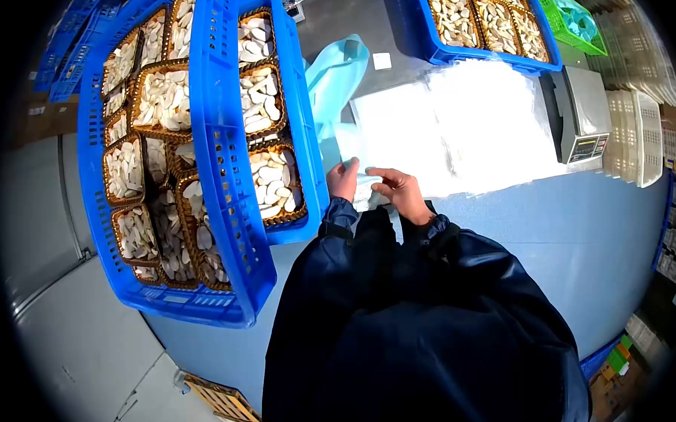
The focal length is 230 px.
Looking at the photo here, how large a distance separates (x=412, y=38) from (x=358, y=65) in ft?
0.538

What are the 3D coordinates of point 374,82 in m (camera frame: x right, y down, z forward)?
(0.086, -0.312, 0.498)

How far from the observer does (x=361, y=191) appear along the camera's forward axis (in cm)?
47.8

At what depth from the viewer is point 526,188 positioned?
1086 millimetres

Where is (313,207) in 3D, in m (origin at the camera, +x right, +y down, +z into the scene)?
(-0.033, -0.005, 0.306)

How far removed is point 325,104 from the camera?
0.509 meters

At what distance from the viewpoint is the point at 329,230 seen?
396mm

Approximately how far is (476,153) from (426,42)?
30.9 centimetres

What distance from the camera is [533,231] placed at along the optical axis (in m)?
1.218

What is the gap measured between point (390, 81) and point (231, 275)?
1.721 feet

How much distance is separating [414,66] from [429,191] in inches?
12.36

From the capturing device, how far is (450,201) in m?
1.261

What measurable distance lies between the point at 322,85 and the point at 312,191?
34.1 cm

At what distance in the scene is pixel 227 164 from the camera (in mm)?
256

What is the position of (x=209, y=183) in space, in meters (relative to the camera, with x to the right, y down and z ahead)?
(-0.127, -0.027, 0.203)

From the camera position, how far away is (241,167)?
28.8 centimetres

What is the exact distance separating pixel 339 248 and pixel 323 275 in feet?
0.199

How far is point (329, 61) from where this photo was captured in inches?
18.22
